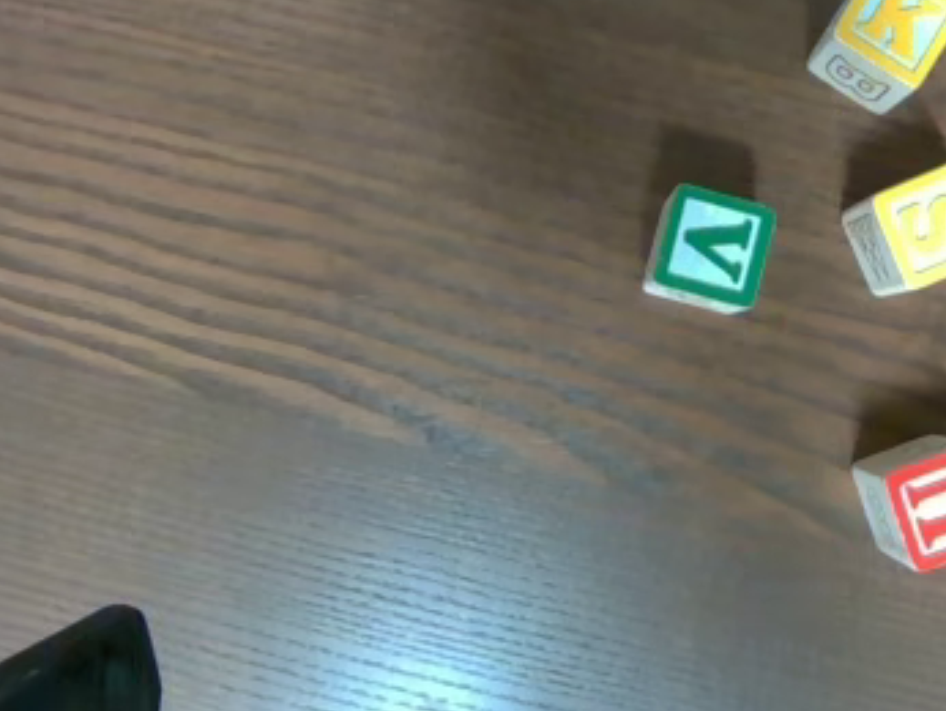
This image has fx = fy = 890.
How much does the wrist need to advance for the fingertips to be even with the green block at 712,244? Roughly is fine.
17 cm

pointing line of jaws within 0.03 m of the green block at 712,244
no

